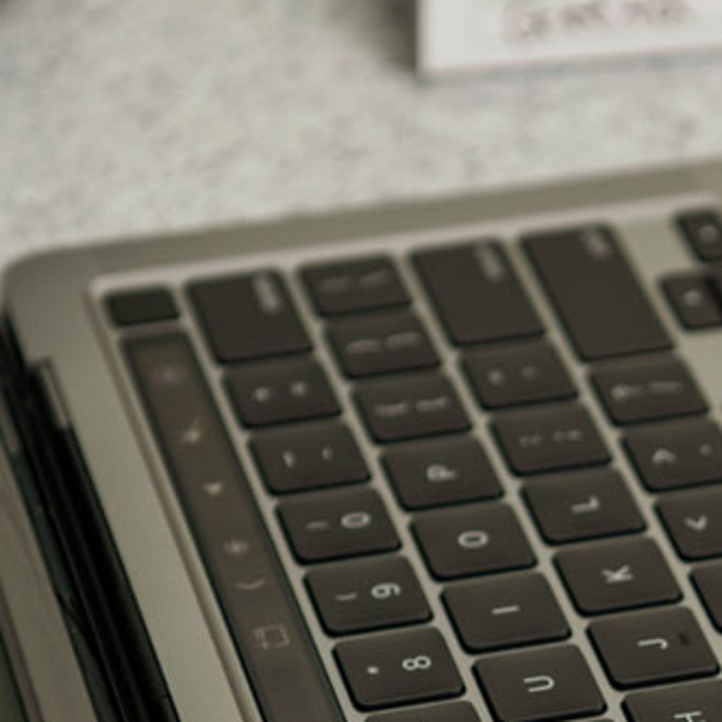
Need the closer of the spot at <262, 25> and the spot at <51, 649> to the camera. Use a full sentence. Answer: Of the spot at <262, 25> and the spot at <51, 649>, the one in front from the camera's view is the spot at <51, 649>.
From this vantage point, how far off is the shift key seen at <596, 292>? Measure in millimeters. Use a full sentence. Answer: The z-distance from the camera to the shift key seen at <596, 292> is 719 mm.
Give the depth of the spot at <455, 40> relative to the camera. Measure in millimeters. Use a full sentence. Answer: The spot at <455, 40> is at a depth of 811 mm.
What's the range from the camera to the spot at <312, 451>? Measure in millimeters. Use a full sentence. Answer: The distance between the lens and the spot at <312, 451> is 680 mm.
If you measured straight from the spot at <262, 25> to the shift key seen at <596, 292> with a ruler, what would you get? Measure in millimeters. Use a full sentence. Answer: A straight line from the spot at <262, 25> to the shift key seen at <596, 292> would be 168 mm long.
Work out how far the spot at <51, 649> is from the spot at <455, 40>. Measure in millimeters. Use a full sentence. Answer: Taking depth into account, the spot at <51, 649> and the spot at <455, 40> are 233 mm apart.
